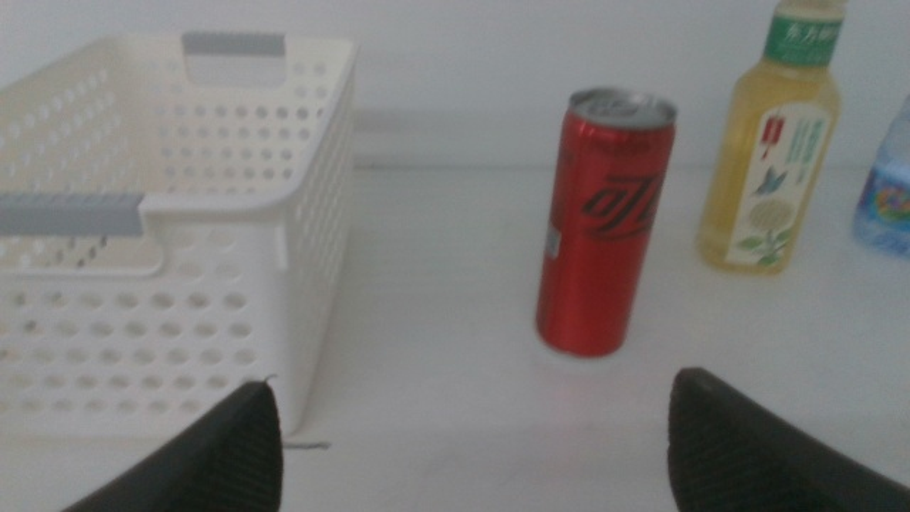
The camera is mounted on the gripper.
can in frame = Yes
